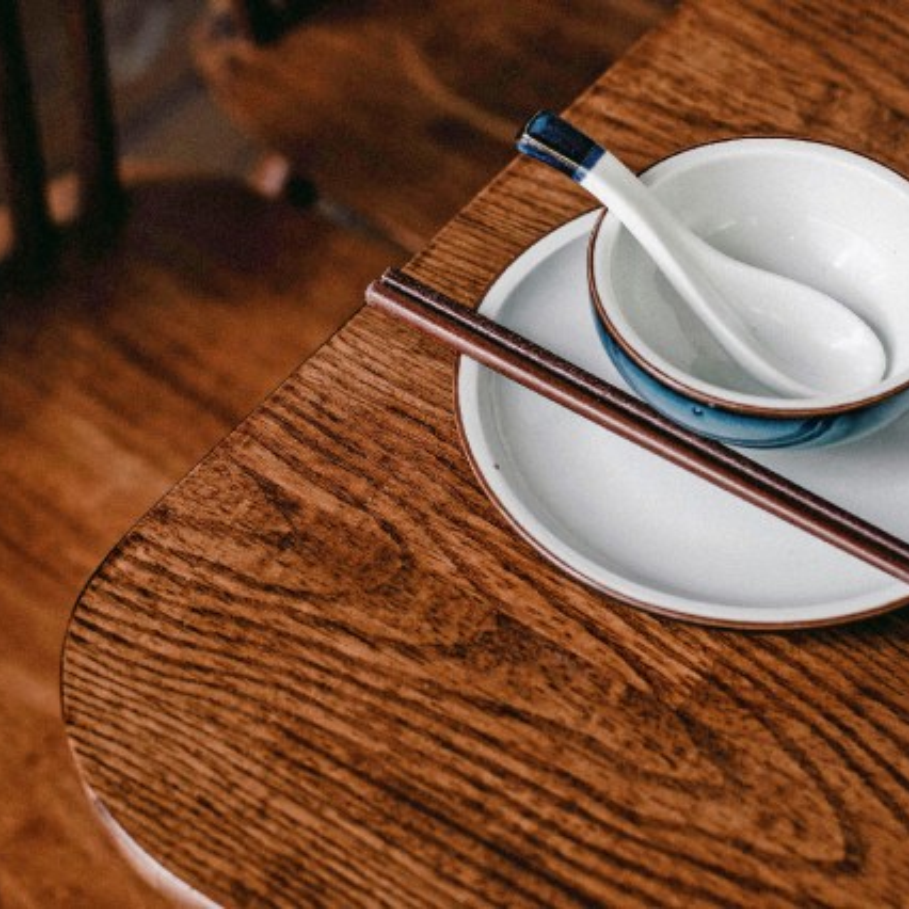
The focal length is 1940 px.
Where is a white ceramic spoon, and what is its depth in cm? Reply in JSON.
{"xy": [722, 282], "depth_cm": 60.7}
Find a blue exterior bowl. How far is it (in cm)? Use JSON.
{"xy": [764, 425], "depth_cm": 54.0}
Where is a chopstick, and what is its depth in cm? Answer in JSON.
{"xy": [698, 455], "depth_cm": 54.6}
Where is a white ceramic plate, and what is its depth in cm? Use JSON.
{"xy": [715, 530], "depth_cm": 56.8}
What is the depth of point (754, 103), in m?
0.70
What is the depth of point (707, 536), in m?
0.57
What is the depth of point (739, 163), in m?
0.61
